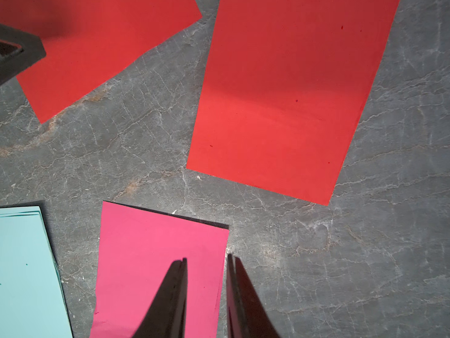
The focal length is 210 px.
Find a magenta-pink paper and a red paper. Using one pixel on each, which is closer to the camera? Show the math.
Magenta-pink paper: at (145, 239), depth ≈ 24.0 cm
Red paper: at (300, 37), depth ≈ 19.2 cm
Compare the depths: 19.2 < 24.0
Answer: red paper
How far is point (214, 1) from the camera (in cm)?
19.8
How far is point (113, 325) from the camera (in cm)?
26.2
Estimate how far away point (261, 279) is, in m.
0.232
